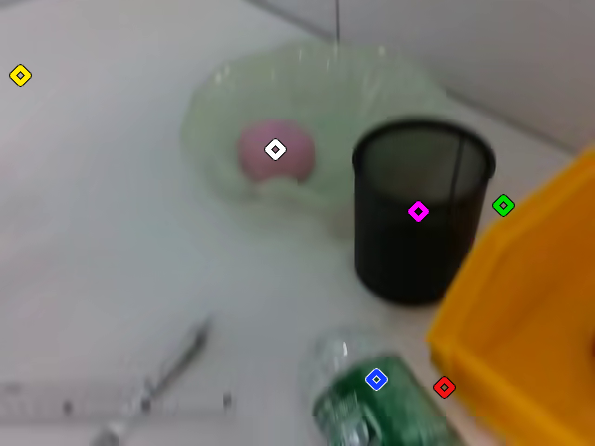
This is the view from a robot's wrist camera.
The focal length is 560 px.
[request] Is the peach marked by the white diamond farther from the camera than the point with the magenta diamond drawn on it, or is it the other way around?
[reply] peach marked by the white diamond
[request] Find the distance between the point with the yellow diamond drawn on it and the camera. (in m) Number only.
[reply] 0.636
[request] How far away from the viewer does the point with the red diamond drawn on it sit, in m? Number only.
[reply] 0.338
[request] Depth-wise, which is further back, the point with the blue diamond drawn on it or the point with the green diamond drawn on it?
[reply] point with the green diamond drawn on it
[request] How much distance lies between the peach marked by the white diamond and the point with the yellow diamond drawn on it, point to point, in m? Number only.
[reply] 0.370
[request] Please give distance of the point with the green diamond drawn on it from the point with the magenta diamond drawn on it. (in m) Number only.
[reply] 0.161
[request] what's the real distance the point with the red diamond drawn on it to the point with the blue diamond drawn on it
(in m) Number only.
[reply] 0.078
